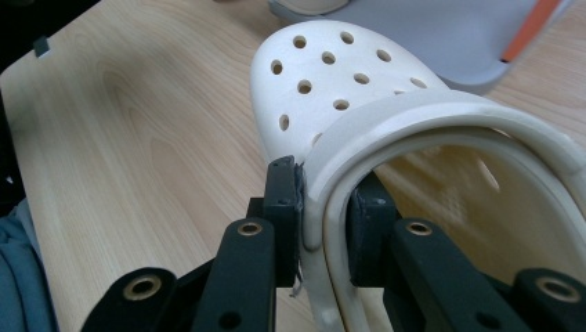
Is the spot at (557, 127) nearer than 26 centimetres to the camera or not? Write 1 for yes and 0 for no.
1
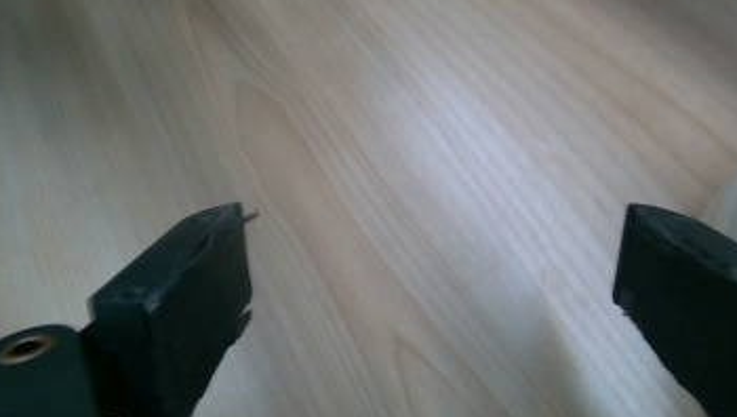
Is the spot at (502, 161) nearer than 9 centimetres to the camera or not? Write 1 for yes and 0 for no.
0
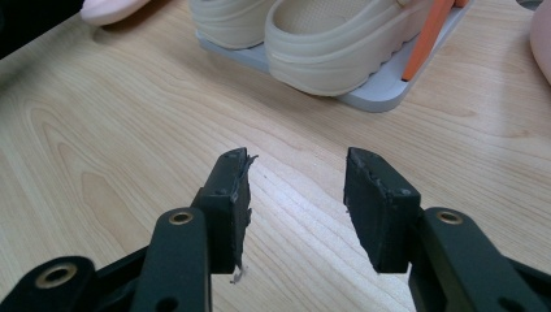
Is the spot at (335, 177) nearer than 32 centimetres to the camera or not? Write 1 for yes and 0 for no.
1
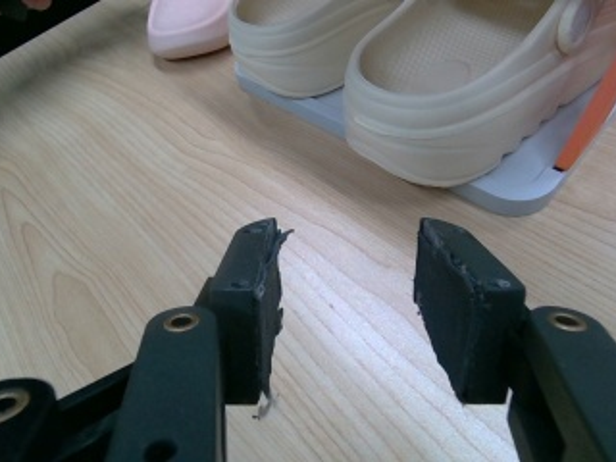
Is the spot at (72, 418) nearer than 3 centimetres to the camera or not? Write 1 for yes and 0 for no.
0
